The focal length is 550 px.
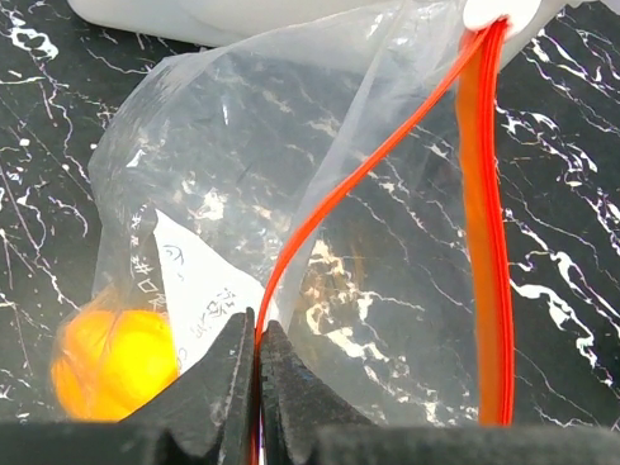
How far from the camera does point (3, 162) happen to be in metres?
0.373

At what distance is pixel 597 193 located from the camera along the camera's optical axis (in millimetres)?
517

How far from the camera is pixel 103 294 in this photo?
0.346m

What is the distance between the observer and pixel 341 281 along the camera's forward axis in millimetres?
416

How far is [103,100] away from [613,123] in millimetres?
479

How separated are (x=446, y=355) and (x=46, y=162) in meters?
0.323

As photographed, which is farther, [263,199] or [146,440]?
[263,199]

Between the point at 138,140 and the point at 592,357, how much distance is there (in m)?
0.376

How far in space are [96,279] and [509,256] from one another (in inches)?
12.54

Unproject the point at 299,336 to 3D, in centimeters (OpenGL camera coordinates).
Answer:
(-0.8, -7.4, -38.6)

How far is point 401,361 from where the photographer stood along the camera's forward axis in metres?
0.396

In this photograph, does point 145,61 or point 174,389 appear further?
point 145,61

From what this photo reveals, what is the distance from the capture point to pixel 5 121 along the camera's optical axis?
388 mm

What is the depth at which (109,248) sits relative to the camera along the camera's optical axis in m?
0.361

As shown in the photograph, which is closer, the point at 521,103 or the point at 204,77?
the point at 204,77

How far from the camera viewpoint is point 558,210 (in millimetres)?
493

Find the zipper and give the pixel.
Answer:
[488,235]

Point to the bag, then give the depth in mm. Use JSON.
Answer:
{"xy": [244, 159], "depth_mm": 409}

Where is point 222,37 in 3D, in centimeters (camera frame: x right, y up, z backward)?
(-7.2, 15.9, -45.0)
